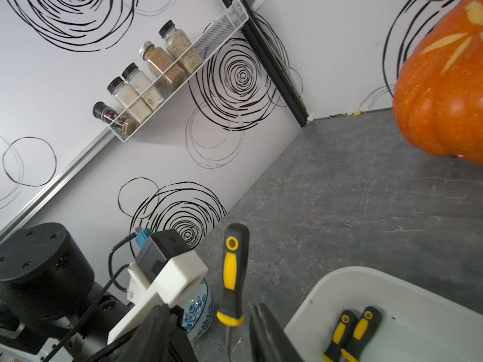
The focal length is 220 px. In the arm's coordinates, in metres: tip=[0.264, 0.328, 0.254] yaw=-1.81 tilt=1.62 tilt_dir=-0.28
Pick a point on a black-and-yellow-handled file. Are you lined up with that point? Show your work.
Black-and-yellow-handled file: pixel (236, 234)
Spot straight below the gripper: below the picture
Gap right in the picture ≈ 0.014 m
Gap up in the picture ≈ 0.053 m
Picture right, in the arm's axes = (cos(yaw), sin(yaw)) = (cos(-1.81), sin(-1.81)) = (-0.237, -0.972)
Picture up, in the arm's axes = (-sin(yaw), cos(yaw)) = (0.972, -0.237)
Move = gap right × picture right + gap up × picture up = 0.014 × (-0.237, -0.972) + 0.053 × (0.972, -0.237) = (0.048, -0.026) m
Goal = tip + move = (0.264, 0.328) + (0.048, -0.026) = (0.312, 0.302) m
Length of the move = √(0.048² + (-0.026)²) = 0.055 m
Lined up (within 0.02 m)? 0.055 ≥ 0.02, so no
